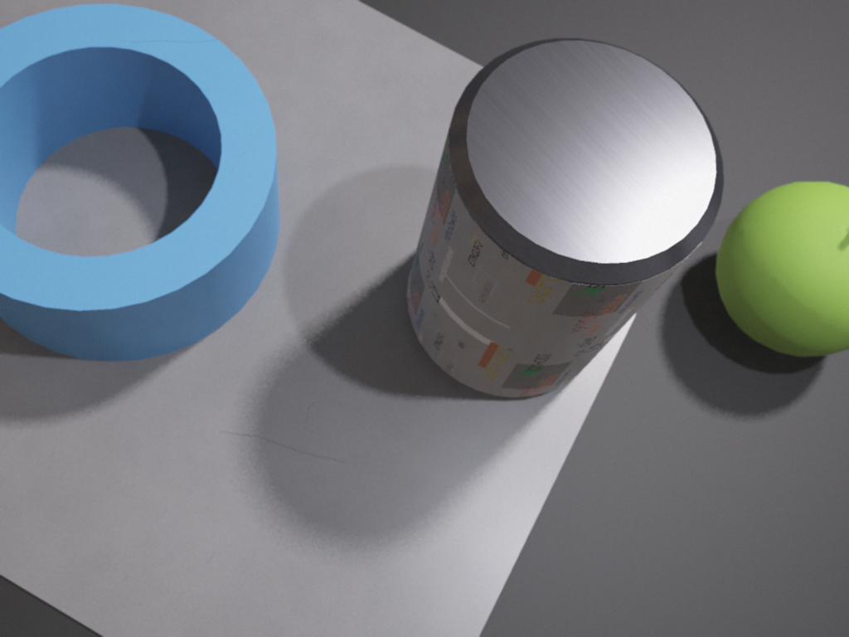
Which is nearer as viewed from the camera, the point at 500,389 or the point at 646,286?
the point at 646,286

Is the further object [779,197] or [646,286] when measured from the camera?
[779,197]

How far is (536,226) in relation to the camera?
0.225m

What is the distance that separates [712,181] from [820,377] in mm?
143

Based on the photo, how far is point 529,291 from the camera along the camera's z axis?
0.778 feet

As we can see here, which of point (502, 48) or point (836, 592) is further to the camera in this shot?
point (502, 48)

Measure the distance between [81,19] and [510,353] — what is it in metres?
0.179

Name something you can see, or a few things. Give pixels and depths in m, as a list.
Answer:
- can (557,212): 0.227 m

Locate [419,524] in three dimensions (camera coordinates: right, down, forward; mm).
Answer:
(-2, 69, 305)

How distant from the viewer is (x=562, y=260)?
223 mm

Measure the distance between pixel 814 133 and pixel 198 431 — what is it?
0.278 metres

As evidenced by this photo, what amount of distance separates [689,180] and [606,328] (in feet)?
0.163

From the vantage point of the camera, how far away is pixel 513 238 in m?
0.224

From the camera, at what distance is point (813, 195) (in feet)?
1.012

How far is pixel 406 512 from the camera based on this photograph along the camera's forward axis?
30.6 centimetres

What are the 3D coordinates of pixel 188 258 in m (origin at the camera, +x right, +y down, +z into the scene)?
(-0.072, -0.018, 0.277)

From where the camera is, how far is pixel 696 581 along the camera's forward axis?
12.21 inches

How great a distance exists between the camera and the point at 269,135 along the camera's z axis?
295mm
